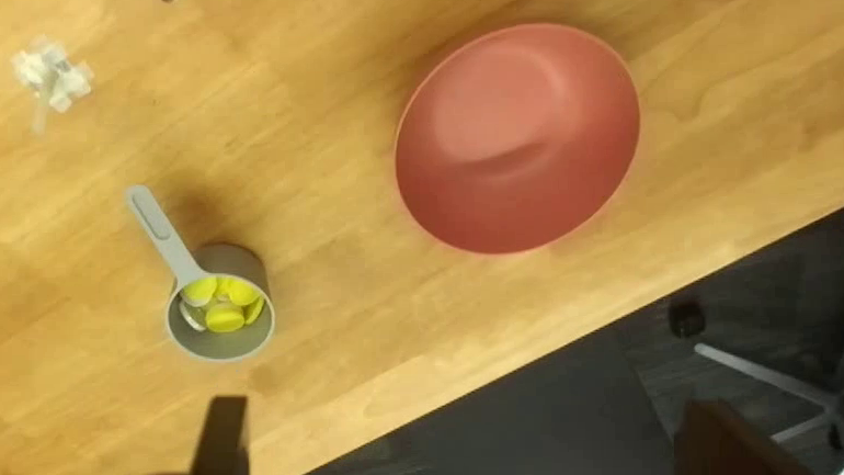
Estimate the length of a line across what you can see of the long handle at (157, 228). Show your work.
True size: about 8.2 cm
Edges: (129, 187), (193, 281)
Size in the image = sqrt((193 - 129)^2 + (281 - 187)^2) = 114 px
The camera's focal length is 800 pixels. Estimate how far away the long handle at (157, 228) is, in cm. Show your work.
Depth = focal length * true size / size in the image = 800 * 8.2 / 114 = 57.5 cm
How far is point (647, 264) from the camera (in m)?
0.69
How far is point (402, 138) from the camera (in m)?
0.57
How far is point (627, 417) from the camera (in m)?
1.16
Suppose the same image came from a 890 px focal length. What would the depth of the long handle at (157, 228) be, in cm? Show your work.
Depth = focal length * true size / size in the image = 890 * 8.2 / 114 = 64.0 cm
